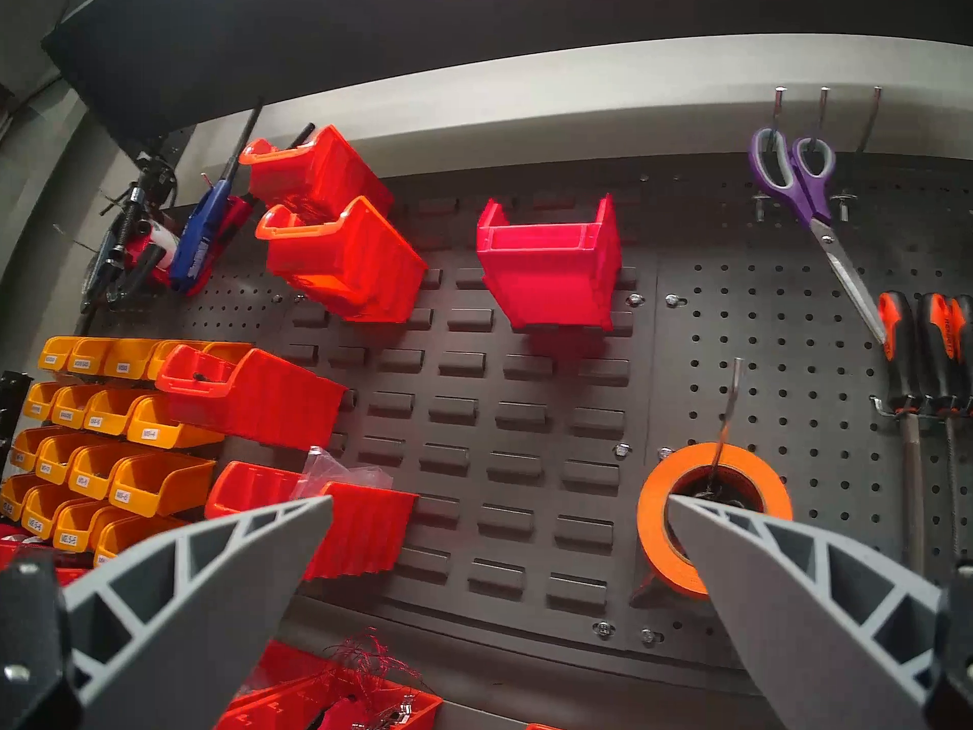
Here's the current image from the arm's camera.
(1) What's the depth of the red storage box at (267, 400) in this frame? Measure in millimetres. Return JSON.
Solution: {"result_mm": 442}
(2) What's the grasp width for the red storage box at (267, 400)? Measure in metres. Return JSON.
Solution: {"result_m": 0.079}
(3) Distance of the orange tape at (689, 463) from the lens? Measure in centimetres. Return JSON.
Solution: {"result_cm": 38.7}
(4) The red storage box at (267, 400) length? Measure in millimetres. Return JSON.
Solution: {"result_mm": 176}
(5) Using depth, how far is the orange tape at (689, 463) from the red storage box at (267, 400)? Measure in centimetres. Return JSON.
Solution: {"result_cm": 37.0}
